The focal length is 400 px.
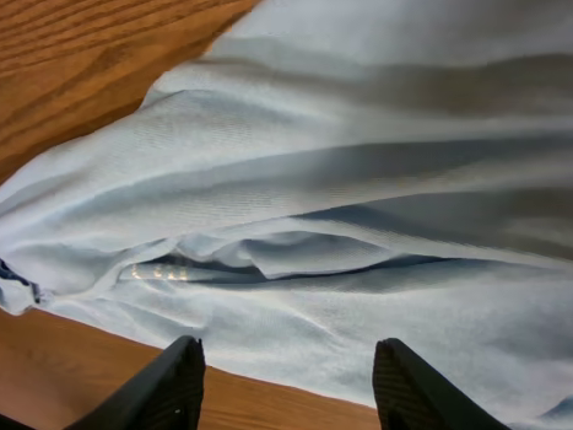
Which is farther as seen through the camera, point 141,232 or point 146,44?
point 141,232

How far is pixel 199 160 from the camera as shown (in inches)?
7.19

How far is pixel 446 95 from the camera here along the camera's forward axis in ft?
0.43

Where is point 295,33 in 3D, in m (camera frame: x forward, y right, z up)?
(0.142, 0.003, 0.065)

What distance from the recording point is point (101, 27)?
0.18 meters

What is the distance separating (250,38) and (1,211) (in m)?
0.24

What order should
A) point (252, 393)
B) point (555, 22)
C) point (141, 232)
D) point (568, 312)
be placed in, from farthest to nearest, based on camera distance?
point (252, 393) > point (141, 232) > point (568, 312) > point (555, 22)

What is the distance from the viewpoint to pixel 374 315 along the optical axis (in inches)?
7.71

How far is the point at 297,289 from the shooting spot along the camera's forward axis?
0.20 metres

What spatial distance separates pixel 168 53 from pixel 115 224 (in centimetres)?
10.4

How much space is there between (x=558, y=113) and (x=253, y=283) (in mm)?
159

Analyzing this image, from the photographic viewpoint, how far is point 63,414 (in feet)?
1.86

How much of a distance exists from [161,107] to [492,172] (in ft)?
0.45

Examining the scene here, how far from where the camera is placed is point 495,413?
7.90 inches

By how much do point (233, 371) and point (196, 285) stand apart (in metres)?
0.08

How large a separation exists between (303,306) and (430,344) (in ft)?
0.21

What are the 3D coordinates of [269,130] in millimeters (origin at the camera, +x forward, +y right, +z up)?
(163, -7, 34)

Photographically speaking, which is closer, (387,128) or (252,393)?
(387,128)

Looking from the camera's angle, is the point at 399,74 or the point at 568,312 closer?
the point at 399,74

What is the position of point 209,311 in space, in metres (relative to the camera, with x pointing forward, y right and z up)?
(0.249, -0.048, -0.060)

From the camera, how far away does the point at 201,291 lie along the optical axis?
23.7cm

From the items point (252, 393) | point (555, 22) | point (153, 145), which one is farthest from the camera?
point (252, 393)

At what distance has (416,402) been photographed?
0.07 meters
